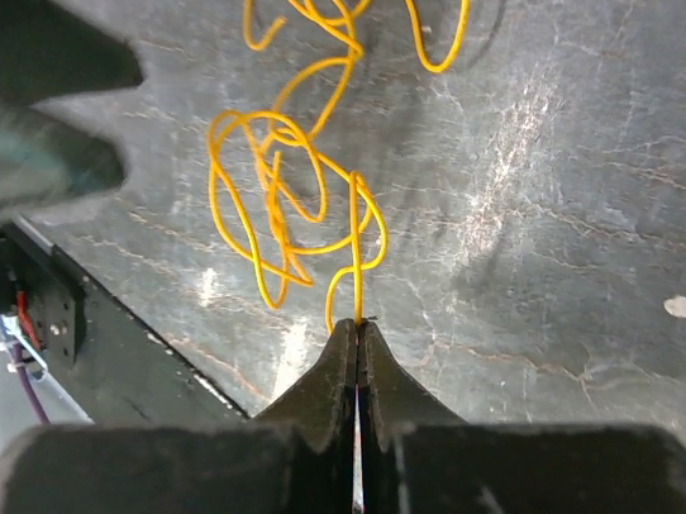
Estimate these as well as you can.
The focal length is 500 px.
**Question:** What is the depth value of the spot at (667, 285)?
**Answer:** About 0.13 m.

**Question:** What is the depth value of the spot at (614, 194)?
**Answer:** About 0.13 m.

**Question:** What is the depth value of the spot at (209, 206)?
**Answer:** About 0.24 m.

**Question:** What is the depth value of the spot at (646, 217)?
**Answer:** About 0.13 m.

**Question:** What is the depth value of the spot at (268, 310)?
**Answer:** About 0.23 m.

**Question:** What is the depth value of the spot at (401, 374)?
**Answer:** About 0.10 m.

